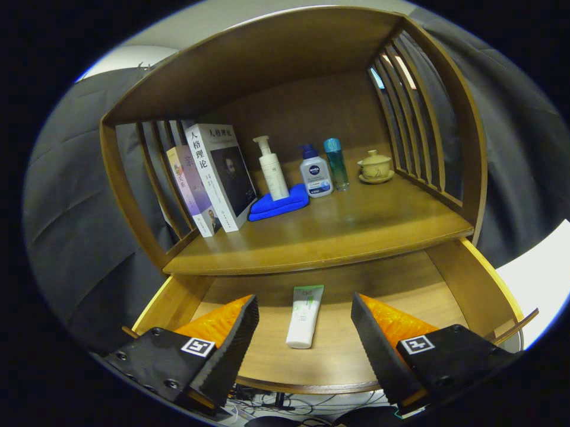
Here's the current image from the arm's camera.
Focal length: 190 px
the spot at pixel (396, 267) or the blue cloth located at (279, 204) nearer to camera
the spot at pixel (396, 267)
Does the spot at pixel (221, 333) appear closer to the camera than the spot at pixel (383, 86) in this picture? True or false?
true
What's the distance to the spot at pixel (366, 132) from the camera position?
0.447 m
What's the depth to the pump bottle located at (272, 169)?
0.444 m
